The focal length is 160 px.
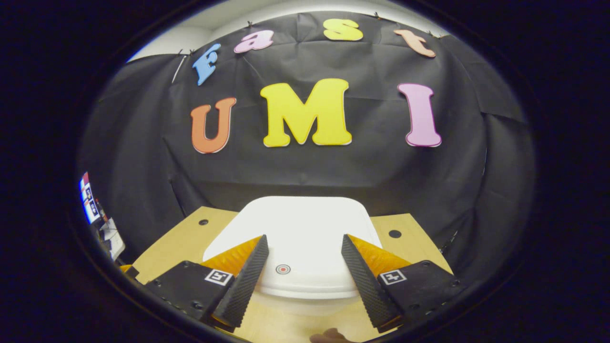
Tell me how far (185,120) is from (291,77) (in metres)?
0.647

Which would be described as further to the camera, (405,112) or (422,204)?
(422,204)

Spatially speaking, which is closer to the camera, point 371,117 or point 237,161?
point 371,117

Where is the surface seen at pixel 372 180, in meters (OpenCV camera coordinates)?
(0.261, 0.013, 0.560)

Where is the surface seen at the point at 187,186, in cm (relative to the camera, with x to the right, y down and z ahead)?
(-75.2, 6.6, 73.9)

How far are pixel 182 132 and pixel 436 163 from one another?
1292mm

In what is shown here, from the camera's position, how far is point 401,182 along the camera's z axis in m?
0.542

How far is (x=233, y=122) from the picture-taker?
0.590m

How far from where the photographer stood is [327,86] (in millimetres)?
480

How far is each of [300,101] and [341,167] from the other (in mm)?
335

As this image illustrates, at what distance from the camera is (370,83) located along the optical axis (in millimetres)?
443

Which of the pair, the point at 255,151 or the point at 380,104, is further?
the point at 255,151

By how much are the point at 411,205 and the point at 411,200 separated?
3.2 cm

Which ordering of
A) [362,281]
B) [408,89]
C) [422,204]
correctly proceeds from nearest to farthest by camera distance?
[362,281] < [408,89] < [422,204]

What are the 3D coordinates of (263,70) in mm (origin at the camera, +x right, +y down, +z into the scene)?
(-192, -544, 494)

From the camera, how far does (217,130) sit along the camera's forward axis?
0.609 meters

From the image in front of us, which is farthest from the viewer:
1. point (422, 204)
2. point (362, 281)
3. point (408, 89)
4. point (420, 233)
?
point (422, 204)

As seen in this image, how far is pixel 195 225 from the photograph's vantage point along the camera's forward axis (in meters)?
0.581

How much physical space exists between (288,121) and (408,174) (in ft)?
1.766

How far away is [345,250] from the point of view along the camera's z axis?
0.136 meters

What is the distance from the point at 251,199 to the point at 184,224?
0.431 m

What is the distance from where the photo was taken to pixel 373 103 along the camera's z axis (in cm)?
46.8

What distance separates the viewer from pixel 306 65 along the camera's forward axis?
46.3 centimetres
